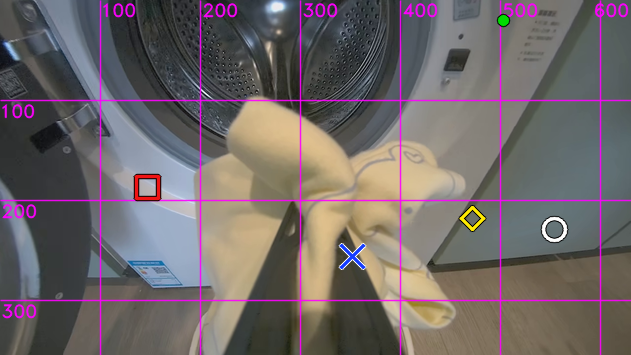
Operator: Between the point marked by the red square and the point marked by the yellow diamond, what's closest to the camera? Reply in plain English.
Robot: Depth-wise, of the point marked by the red square and the point marked by the yellow diamond, the nearer is the point marked by the red square.
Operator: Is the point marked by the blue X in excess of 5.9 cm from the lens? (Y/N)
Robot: Y
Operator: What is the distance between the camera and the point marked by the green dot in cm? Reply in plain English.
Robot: From the viewpoint of this photo, the point marked by the green dot is 21.2 cm away.
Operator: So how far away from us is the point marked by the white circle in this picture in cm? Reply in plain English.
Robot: The camera is separated from the point marked by the white circle by 45.3 cm.
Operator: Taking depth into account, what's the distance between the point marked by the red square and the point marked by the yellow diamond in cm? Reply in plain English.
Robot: Straight-line distance, the point marked by the red square to the point marked by the yellow diamond: 51.2 cm.
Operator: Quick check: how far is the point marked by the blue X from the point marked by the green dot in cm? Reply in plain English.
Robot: From the point marked by the blue X to the point marked by the green dot it is 27.3 cm.
